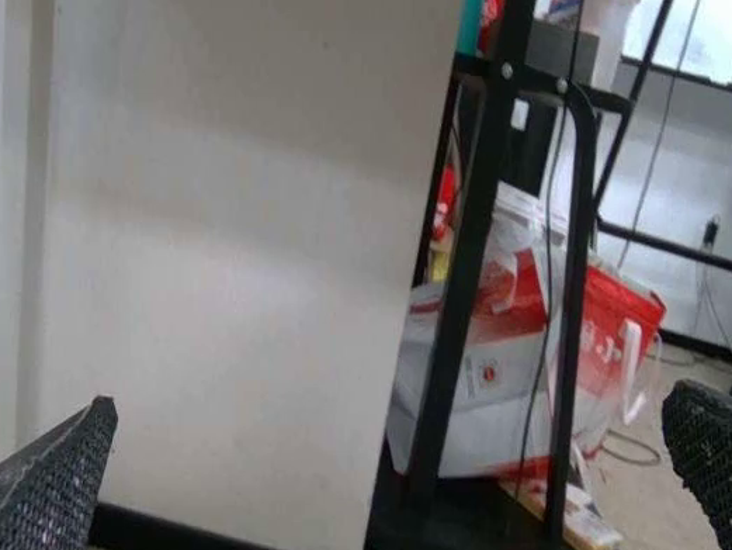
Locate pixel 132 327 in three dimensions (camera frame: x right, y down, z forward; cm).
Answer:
(-27.8, 4.7, 80.1)

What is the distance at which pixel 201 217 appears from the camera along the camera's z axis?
0.782 m

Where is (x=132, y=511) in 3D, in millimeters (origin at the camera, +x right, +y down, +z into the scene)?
(-296, 225, 840)

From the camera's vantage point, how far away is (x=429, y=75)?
2.507 feet

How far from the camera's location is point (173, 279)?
79.3cm

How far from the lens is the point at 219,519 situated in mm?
845

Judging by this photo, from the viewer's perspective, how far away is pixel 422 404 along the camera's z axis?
94.7 centimetres

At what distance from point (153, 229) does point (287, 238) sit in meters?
0.154

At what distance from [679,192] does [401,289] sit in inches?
93.13

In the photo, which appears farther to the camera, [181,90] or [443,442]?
[443,442]

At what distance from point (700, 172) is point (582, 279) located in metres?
2.131

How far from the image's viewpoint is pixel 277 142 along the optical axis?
2.528 ft

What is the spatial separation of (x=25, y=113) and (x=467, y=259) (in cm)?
54.2

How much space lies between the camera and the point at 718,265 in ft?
9.224

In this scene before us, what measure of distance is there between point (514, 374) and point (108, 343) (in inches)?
21.63

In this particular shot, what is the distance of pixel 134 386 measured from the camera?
2.668 feet

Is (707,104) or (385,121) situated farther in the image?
(707,104)

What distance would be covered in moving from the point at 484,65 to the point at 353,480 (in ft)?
1.396

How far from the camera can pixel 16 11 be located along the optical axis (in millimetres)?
706

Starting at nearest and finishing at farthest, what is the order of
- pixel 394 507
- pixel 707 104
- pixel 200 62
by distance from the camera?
1. pixel 200 62
2. pixel 394 507
3. pixel 707 104

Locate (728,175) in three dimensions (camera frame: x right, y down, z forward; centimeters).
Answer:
(142.8, -29.0, 279.1)

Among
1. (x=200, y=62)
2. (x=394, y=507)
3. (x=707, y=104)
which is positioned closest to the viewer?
(x=200, y=62)

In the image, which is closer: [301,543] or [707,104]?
[301,543]
